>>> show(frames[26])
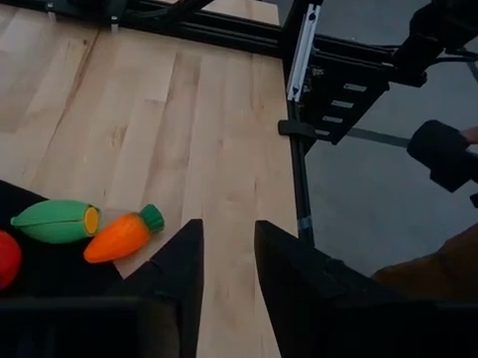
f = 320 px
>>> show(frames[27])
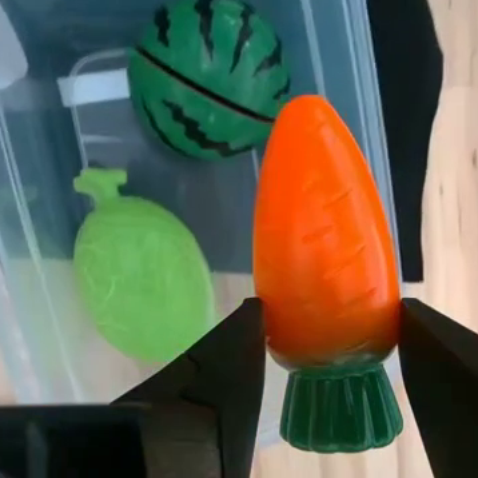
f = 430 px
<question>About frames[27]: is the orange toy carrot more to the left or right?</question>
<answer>Right.</answer>
